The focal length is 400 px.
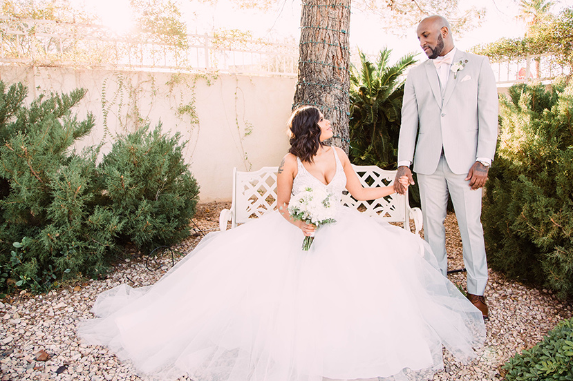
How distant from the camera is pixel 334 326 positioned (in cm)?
232

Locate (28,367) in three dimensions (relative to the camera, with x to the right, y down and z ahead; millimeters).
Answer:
(-1578, 1086, 2525)

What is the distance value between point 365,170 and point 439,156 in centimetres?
85

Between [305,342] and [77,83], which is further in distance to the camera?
[77,83]

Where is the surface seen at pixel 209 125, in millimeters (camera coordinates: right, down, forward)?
(-1250, -1059, 6583)

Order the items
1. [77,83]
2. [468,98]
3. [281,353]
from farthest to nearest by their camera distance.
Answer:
1. [77,83]
2. [468,98]
3. [281,353]

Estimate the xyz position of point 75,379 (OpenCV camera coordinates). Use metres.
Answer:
(-1.23, 1.11, 2.40)

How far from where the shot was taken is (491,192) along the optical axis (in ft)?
12.5

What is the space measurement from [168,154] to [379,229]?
94.1 inches

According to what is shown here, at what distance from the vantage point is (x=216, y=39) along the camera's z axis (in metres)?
6.61

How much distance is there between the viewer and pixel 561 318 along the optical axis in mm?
3028

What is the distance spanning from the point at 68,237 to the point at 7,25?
13.1ft

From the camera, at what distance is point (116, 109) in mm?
6082

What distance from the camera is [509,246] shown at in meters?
3.57

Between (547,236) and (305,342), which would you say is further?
(547,236)

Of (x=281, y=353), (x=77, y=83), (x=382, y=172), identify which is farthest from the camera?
(x=77, y=83)

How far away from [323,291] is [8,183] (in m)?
3.29

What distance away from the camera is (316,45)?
13.5 ft

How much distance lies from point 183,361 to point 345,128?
2.84m

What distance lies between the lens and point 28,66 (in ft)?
18.6

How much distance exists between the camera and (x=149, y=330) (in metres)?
2.63

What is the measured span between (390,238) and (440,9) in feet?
16.7
